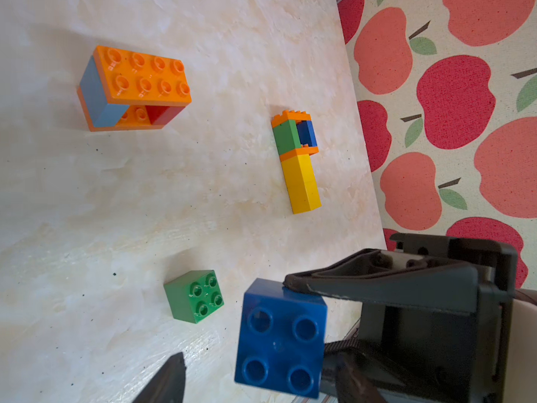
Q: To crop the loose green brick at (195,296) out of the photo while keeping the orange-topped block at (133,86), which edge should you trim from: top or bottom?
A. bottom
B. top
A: A
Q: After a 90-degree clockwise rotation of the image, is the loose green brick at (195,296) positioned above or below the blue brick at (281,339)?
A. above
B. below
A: A
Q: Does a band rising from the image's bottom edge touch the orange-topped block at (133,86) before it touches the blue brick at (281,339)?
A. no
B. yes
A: A
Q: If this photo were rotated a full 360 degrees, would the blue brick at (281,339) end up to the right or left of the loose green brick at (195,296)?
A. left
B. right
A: B
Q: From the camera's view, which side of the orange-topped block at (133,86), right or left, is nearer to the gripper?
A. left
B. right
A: B
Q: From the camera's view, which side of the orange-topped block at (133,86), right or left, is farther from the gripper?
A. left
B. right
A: A
